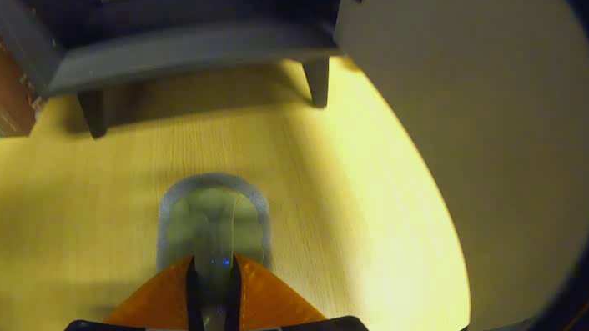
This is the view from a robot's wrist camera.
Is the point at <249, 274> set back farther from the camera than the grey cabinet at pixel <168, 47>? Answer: No
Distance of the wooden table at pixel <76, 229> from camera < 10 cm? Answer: No
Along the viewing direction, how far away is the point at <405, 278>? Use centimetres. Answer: Approximately 27.9 cm
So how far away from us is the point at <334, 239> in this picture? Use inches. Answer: Approximately 11.5 in
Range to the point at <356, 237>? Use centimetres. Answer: Approximately 29.7 cm
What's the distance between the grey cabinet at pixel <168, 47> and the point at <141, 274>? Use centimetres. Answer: Approximately 28.5 cm
